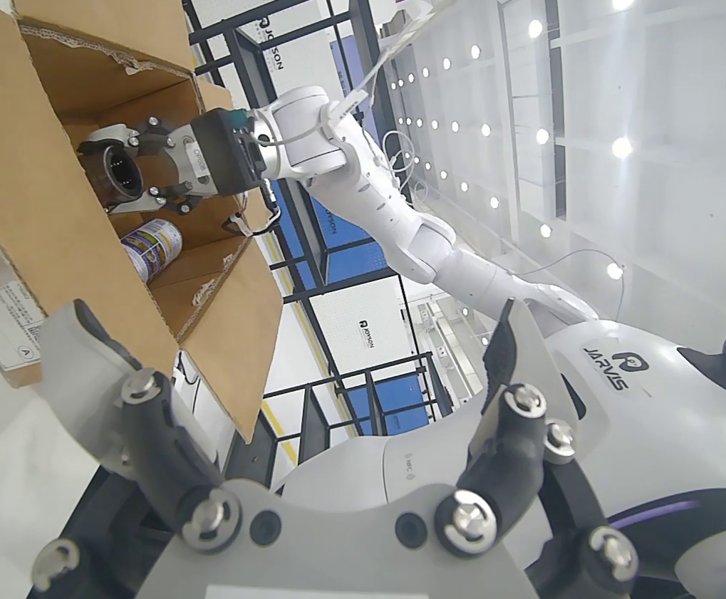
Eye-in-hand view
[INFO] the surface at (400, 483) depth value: 0.47 m
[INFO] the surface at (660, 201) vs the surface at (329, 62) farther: the surface at (660, 201)
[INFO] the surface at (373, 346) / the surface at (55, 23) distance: 3.65 m
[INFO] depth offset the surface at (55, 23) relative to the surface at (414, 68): -6.06 m
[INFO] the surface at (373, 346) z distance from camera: 3.76 m
